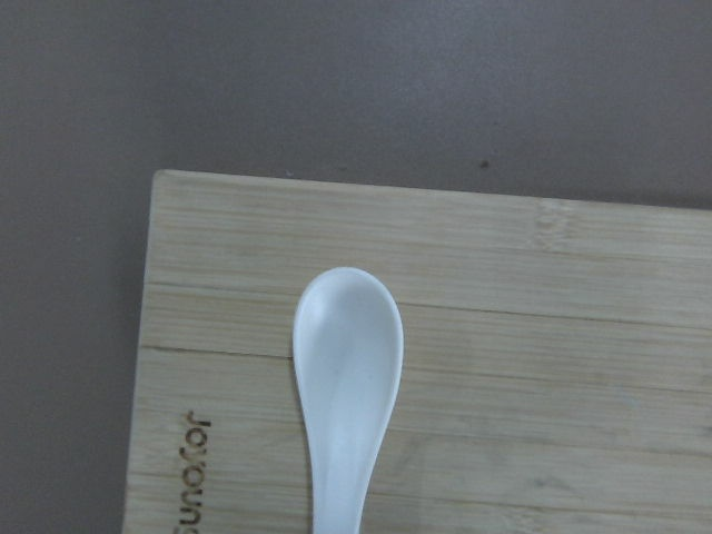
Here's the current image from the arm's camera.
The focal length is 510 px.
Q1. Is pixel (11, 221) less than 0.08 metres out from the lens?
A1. No

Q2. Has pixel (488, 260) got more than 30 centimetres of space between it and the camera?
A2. No

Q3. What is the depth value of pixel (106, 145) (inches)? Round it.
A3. Looks like 8 inches.

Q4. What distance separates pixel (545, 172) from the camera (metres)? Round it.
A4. Around 0.20 metres.

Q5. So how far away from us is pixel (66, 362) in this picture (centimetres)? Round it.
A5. The depth is 20 centimetres.

